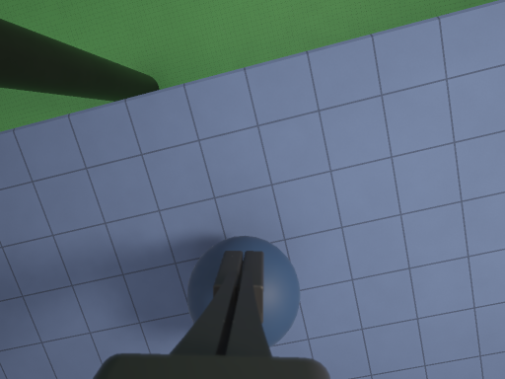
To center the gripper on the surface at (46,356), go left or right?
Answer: Left
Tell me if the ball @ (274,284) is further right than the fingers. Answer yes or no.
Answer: Yes
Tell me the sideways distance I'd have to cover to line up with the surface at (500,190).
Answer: Right by 0.162 metres
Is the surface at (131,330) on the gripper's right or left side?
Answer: Left
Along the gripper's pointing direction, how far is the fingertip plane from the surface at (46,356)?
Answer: 0.062 metres
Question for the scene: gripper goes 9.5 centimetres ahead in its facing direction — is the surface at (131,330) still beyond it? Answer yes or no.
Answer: No
